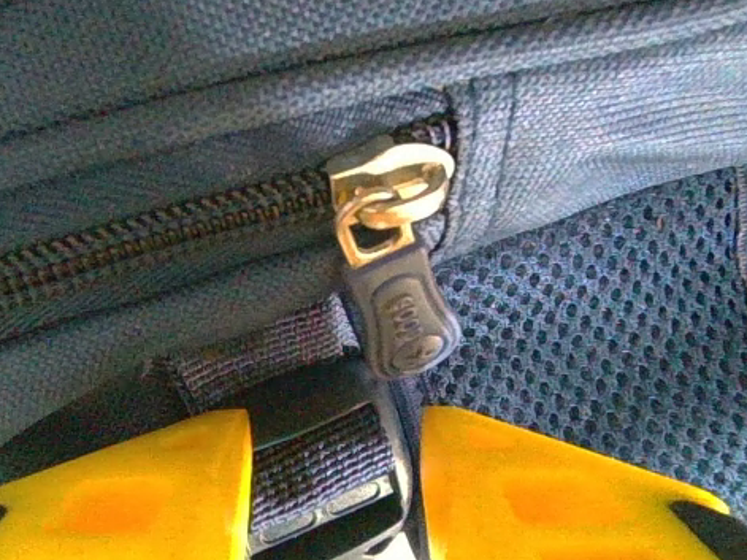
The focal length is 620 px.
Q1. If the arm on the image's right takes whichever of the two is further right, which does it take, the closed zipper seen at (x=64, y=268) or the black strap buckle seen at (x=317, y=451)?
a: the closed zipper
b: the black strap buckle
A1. b

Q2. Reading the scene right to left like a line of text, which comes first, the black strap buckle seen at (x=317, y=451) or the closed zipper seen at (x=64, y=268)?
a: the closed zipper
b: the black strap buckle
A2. b

